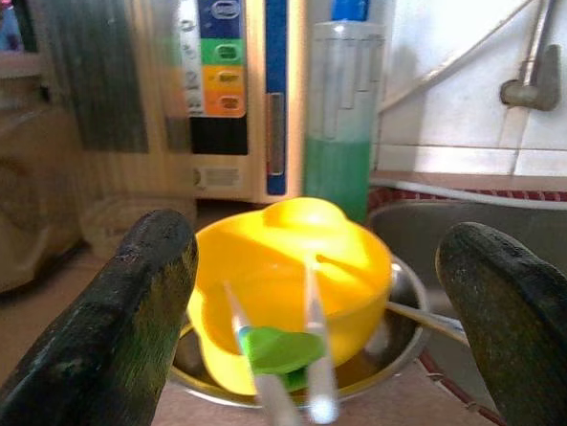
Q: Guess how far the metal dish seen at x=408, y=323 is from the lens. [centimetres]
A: 20.1 centimetres
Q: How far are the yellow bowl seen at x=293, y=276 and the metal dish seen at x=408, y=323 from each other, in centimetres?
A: 7.7 centimetres
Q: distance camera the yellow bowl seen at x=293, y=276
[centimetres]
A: 24.6 centimetres
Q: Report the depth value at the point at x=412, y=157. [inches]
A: 20.1 inches
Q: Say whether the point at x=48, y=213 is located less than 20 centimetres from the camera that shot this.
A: no
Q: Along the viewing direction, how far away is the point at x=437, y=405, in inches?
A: 7.2 inches
